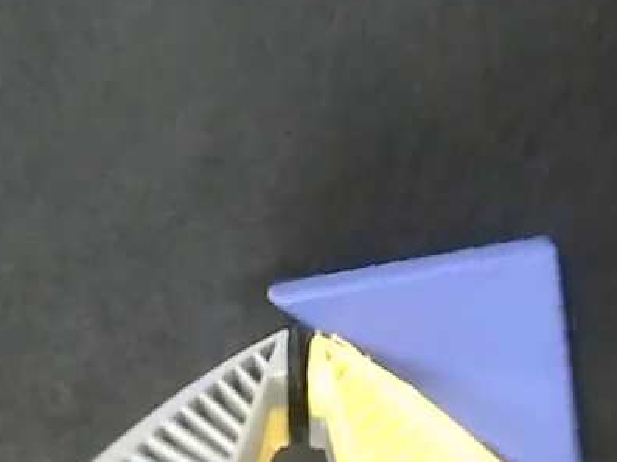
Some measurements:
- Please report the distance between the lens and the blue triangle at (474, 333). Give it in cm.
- It's roughly 11.5 cm from the lens.
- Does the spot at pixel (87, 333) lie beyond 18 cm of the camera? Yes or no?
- no
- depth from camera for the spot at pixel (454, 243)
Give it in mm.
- Maybe 116 mm.
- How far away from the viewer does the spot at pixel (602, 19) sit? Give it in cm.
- The depth is 10.5 cm.
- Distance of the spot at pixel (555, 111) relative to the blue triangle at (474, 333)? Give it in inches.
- Roughly 1.5 in in a straight line.
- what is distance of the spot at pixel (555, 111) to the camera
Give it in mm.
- Estimated at 109 mm.
